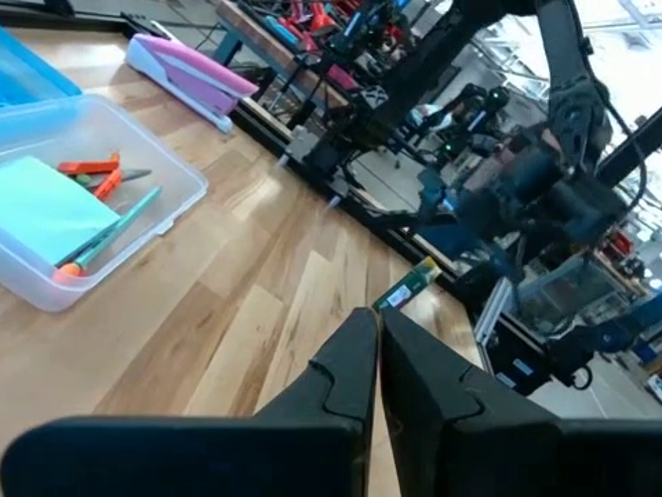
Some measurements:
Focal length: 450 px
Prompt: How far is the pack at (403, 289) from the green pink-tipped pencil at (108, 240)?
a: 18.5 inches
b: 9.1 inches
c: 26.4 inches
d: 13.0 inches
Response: d

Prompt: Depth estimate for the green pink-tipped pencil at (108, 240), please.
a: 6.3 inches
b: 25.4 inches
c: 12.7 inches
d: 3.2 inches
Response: c

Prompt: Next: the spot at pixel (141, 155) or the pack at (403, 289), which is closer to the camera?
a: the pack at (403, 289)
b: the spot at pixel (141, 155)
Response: b

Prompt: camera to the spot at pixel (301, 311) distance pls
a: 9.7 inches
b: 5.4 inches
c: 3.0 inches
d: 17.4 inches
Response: d

